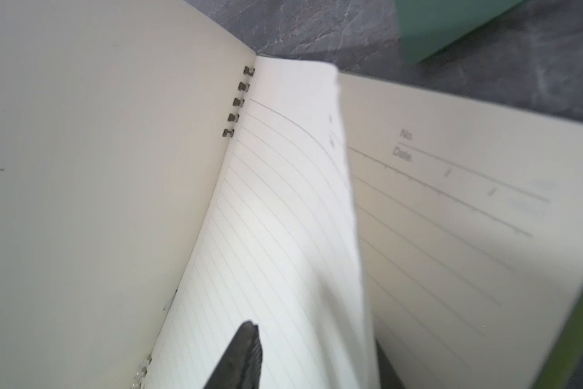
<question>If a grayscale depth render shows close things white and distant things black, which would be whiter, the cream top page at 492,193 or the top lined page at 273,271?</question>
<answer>the cream top page</answer>
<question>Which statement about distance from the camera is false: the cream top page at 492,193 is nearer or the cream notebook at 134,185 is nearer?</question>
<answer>the cream notebook is nearer</answer>
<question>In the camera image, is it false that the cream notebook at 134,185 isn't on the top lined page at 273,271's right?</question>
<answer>no</answer>
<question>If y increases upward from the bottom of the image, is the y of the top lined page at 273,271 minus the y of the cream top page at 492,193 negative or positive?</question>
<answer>negative</answer>
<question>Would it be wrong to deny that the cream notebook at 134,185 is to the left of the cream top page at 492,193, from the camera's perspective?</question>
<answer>yes</answer>
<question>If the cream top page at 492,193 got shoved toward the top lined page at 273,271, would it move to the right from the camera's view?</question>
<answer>no</answer>
